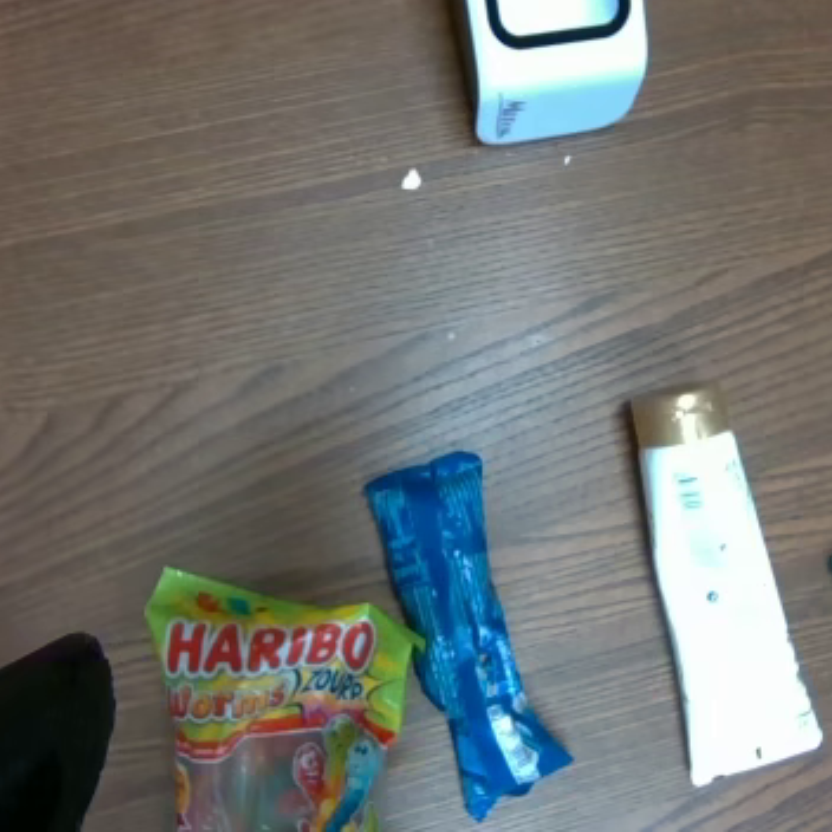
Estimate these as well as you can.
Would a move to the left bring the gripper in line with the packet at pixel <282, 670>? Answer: Yes
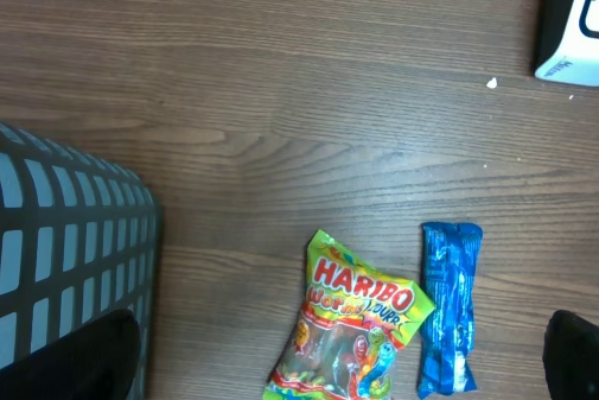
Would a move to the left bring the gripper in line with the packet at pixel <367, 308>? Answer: No
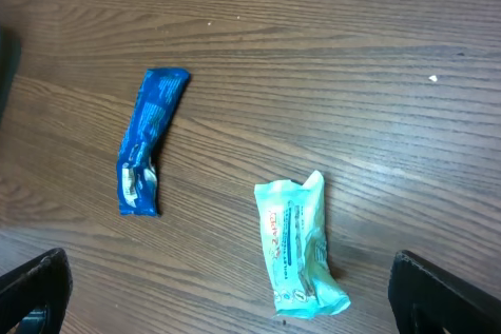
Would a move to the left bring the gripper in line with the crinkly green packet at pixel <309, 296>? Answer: No
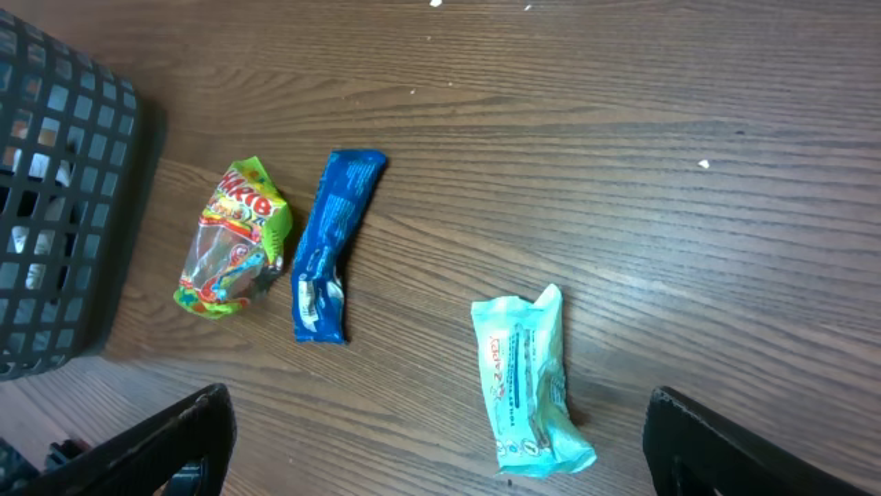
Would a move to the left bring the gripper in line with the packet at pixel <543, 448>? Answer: No
